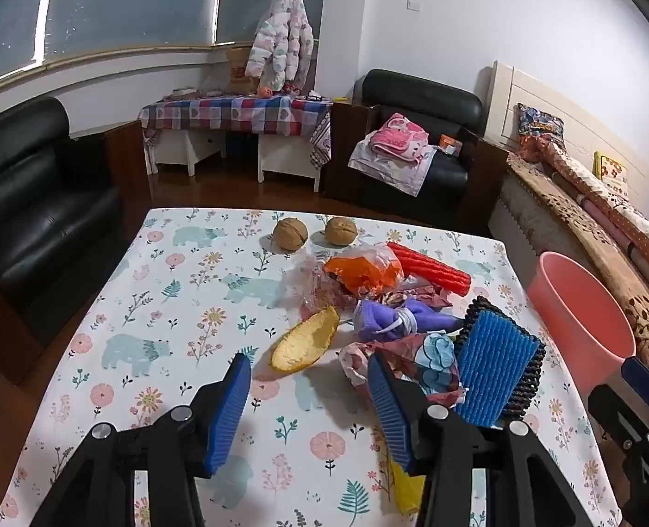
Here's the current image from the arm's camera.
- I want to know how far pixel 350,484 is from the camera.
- Close to 138 millimetres.
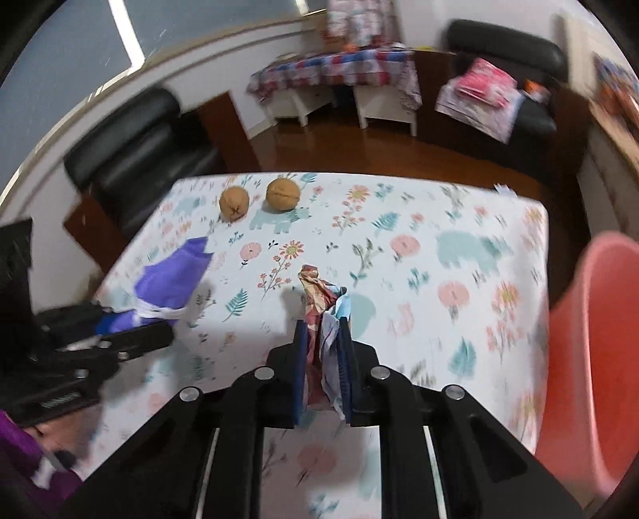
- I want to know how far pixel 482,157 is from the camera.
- Close to 970 millimetres.
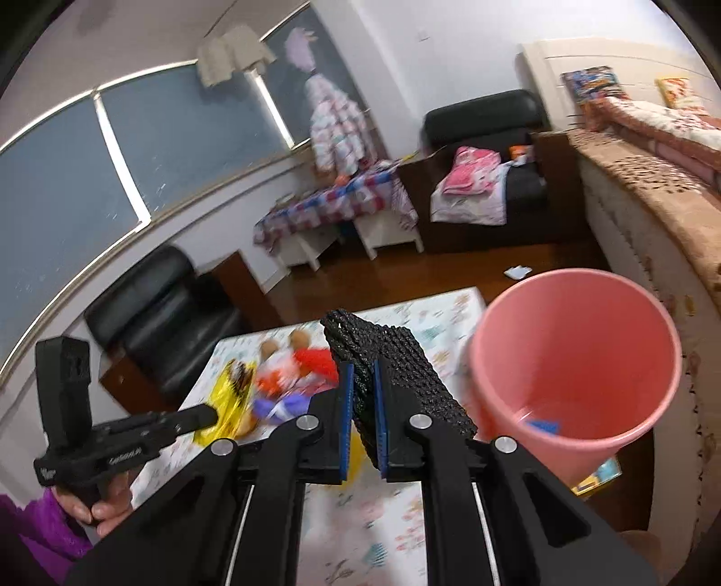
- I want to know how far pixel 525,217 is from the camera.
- Close to 1115 millimetres.
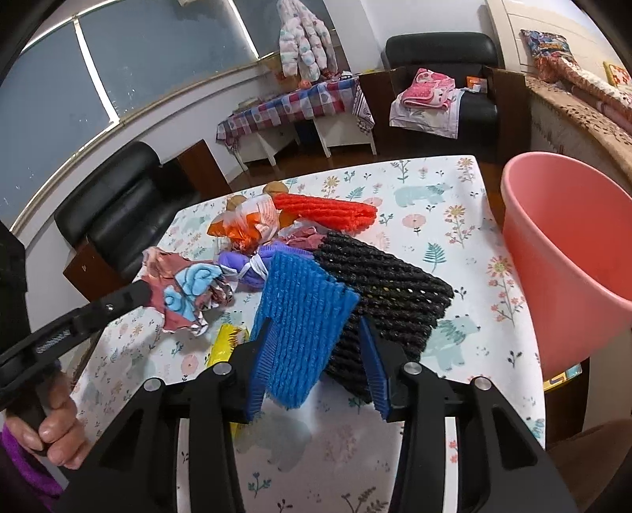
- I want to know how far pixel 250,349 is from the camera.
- Close to 91 millimetres.
